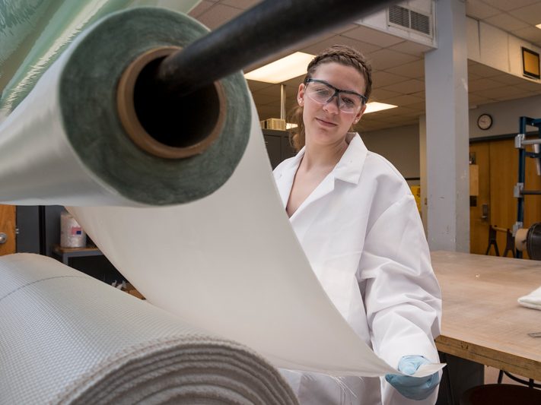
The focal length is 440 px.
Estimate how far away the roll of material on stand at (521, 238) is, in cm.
357.8
